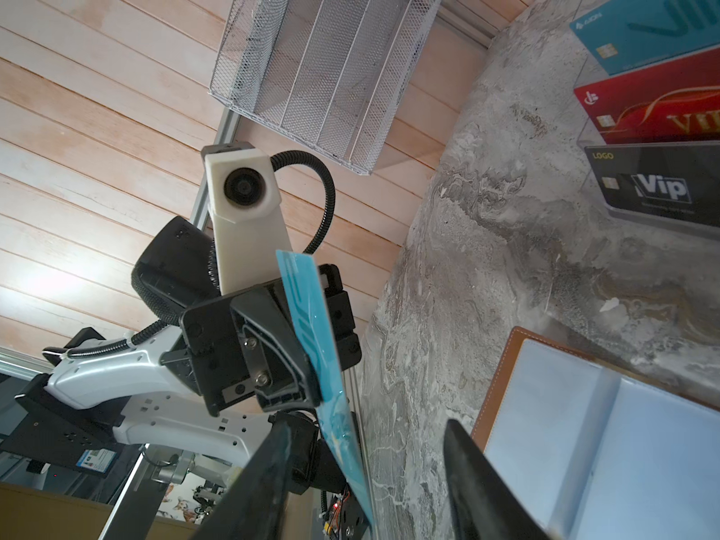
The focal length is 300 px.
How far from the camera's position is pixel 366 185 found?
70.0 centimetres

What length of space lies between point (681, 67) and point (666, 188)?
0.057m

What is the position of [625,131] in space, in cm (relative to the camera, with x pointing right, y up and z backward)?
(16.4, 8.0, -18.1)

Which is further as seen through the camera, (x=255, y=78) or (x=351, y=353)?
(x=255, y=78)

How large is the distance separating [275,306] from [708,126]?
0.229 metres

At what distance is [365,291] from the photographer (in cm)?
76.1

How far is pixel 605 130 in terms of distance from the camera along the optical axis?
0.193 meters

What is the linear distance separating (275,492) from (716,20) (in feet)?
0.784

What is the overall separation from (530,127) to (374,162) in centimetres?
27.8

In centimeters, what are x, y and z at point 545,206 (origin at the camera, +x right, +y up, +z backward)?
(17.9, 5.7, -28.6)

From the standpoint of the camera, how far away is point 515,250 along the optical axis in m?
0.305

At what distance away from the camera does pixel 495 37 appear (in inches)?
23.03

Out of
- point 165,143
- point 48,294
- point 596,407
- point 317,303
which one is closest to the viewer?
point 317,303

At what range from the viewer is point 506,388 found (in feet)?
0.735

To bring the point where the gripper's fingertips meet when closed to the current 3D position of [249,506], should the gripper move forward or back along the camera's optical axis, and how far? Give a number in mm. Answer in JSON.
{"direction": "back", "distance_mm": 32}

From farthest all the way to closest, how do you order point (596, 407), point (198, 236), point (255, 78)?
1. point (255, 78)
2. point (198, 236)
3. point (596, 407)

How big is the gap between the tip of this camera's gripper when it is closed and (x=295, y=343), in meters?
0.049

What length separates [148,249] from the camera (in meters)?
0.225

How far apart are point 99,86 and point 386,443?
81.2 centimetres

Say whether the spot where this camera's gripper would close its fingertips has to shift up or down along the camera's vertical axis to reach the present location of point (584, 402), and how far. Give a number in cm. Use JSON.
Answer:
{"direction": "down", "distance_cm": 2.3}

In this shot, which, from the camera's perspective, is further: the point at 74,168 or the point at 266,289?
the point at 74,168

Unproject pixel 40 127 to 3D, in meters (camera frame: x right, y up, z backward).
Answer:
(-0.641, 0.270, -0.612)

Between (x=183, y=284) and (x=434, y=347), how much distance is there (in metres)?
0.291

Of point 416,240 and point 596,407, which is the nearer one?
point 596,407

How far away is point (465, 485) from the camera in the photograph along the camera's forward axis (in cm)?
7.7

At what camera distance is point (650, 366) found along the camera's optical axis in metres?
0.165

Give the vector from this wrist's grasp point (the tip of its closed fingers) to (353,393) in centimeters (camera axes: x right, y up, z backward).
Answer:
(-1.5, -18.9, -53.3)
